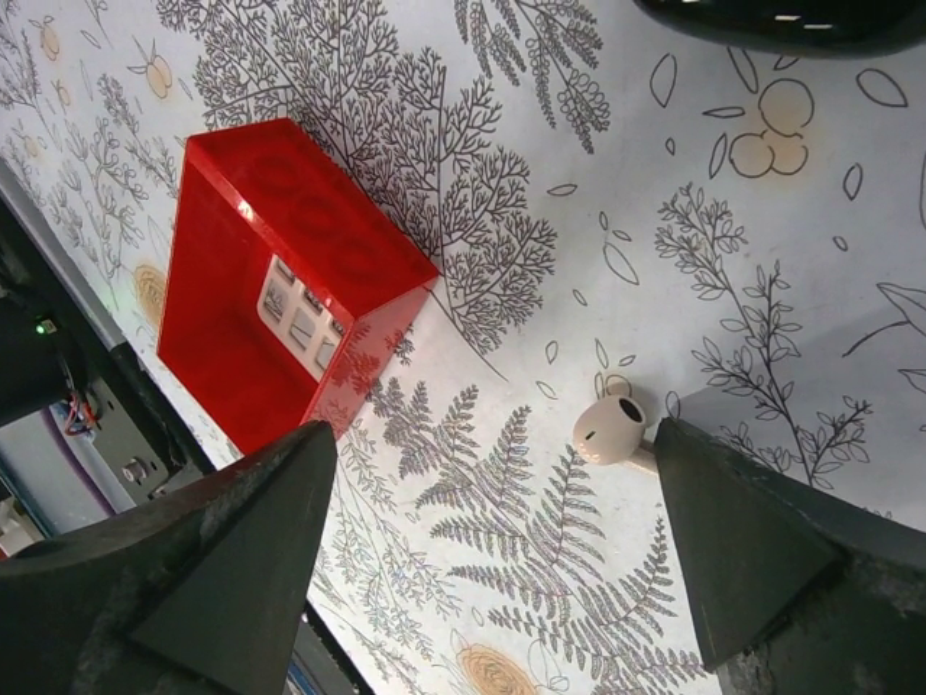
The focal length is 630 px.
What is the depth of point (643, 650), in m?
0.193
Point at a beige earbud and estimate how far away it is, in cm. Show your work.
Position in the image: (609, 427)
Endpoints: (573, 433), (644, 433)
Size in pixels = 644 - 573 = 71 px
Actual size ~ 1.7 cm
Distance from the camera = focal length * actual size / size in pixels = 630 * 1.7 / 71 = 15.1 cm
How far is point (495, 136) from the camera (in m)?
0.143
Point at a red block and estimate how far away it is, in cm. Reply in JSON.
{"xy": [274, 206], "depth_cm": 15.4}
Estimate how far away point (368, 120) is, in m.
0.163
